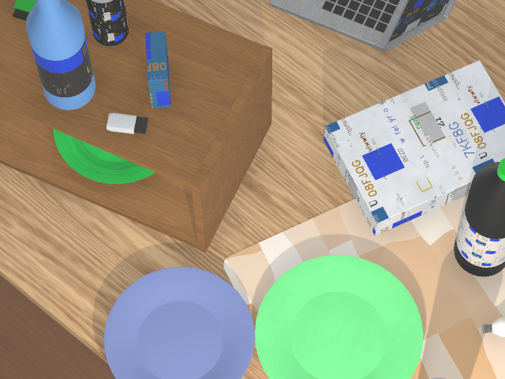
Q1. Does the gap between the lens and the plate at <338, 323> exceed 6 m? Reply YES or NO.
A1. NO.

Q2. How far does the camera sit from the spot at <340, 121>?
A2. 2.53 m.

Q3. For the log: distance between the plug at <127, 123> and the spot at <392, 107>?
A3. 0.47 m.

Q4. Find the distance between the spot at <337, 332> and the camera.
A4. 2.45 m.

Q5. Estimate the camera's range to the bulb at <495, 328>.
A5. 2.43 m.

